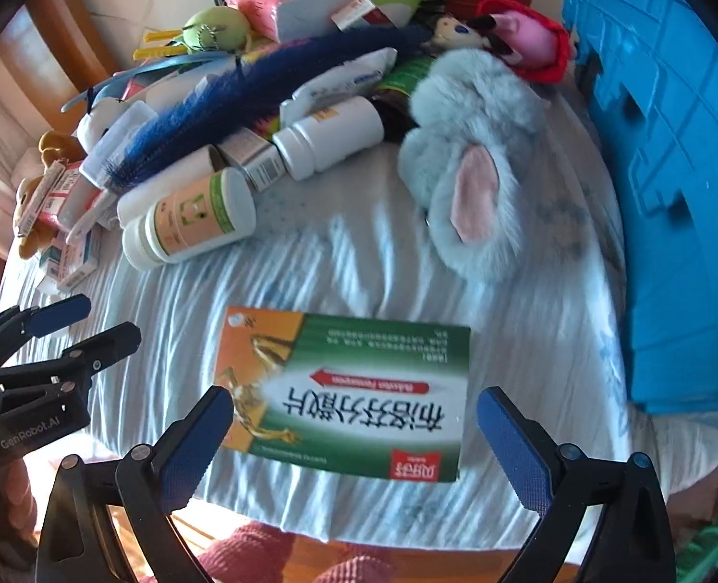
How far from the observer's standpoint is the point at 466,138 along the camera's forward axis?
15.7 cm

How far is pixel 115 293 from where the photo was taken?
0.641ft

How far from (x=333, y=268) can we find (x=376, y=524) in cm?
15.8

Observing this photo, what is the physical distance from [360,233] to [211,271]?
110 millimetres

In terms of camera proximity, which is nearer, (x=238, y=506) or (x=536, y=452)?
(x=536, y=452)

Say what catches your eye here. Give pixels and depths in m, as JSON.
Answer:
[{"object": "pale blue striped tablecloth", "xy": [361, 263], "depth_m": 0.185}]

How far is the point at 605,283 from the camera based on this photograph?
15.3 centimetres

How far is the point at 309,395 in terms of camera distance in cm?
14.4

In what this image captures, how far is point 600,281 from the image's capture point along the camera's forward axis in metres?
0.154

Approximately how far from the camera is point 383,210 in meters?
0.199

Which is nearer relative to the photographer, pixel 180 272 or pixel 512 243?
pixel 512 243

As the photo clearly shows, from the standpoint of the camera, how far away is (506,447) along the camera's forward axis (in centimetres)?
7.7

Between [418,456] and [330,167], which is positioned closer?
[418,456]

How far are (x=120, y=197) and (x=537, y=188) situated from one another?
0.363 meters

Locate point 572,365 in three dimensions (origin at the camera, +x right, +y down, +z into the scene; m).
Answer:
(0.136, 0.046, 0.148)

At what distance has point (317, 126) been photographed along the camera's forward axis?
18.8cm

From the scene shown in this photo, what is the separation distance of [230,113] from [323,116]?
8.0cm

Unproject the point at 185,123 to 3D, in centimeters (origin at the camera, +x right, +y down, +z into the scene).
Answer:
(-14.0, -13.8, 18.2)
